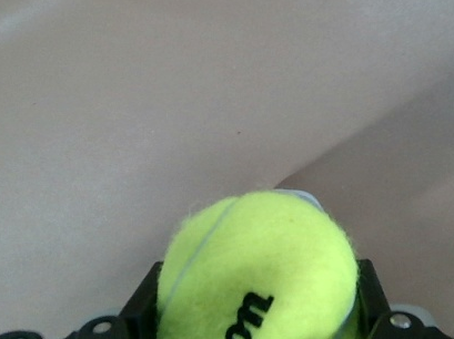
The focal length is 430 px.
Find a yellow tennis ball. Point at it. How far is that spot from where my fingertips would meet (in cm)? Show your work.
Where the fingertips would meet: at (262, 277), depth ≈ 16.4 cm
Yellow tennis ball: at (258, 283), depth ≈ 11.8 cm
Forward = object depth - fingertip depth = 11.8 - 16.4 = -4.6 cm
Right of the fingertips ≈ 0.2 cm
Down from the fingertips ≈ -1.5 cm
Total distance = √(forward² + right² + down²) = √((-4.6)² + 0.2² + (-1.5)²) = 4.8 cm
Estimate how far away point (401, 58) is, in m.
0.378
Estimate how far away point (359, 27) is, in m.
0.378
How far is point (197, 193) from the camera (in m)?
0.401
